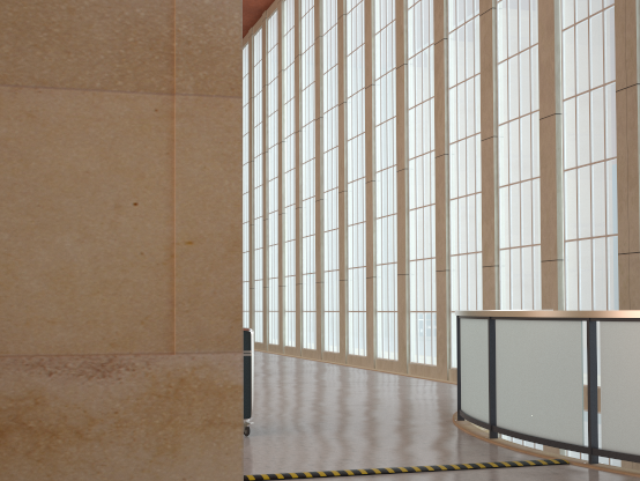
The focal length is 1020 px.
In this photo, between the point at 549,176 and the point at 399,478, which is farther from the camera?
the point at 549,176

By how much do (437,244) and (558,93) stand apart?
791 cm

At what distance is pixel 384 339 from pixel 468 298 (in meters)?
7.25

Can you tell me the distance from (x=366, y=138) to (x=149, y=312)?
3021 cm

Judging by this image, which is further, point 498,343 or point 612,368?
point 498,343

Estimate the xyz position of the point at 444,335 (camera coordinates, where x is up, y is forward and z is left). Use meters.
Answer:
(-2.87, 30.69, -3.74)

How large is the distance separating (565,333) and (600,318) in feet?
2.22

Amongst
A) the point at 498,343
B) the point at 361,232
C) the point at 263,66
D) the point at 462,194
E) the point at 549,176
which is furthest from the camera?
the point at 263,66

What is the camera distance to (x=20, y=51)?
792cm

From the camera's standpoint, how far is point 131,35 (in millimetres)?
8168

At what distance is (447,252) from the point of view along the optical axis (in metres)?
30.7

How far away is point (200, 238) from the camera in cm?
819

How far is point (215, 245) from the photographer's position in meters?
8.22

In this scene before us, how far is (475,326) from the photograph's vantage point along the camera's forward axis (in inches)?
581

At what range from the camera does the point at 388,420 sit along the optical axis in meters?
16.4

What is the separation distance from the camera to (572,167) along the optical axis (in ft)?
78.9

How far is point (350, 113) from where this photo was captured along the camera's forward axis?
40.2 meters

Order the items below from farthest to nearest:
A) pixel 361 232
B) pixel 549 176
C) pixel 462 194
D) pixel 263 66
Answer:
pixel 263 66 → pixel 361 232 → pixel 462 194 → pixel 549 176

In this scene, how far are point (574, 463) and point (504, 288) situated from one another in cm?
1579

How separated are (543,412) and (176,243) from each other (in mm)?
6183

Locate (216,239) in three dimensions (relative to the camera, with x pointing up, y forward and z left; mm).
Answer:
(3, 8224, 831)

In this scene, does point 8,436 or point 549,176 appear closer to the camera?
point 8,436

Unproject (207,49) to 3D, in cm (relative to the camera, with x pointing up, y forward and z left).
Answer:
(154, 831, 91)
